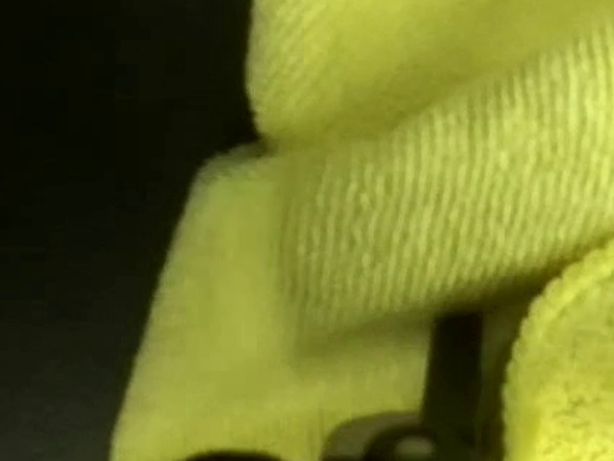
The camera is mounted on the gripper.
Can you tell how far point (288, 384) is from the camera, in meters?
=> 0.154 m.
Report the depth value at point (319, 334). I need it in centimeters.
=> 15.1 cm.
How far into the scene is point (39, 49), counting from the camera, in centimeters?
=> 17.8 cm.
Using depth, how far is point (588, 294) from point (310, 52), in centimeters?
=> 5.2 cm.
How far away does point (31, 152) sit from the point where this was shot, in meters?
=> 0.180 m.
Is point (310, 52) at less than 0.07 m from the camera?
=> No.
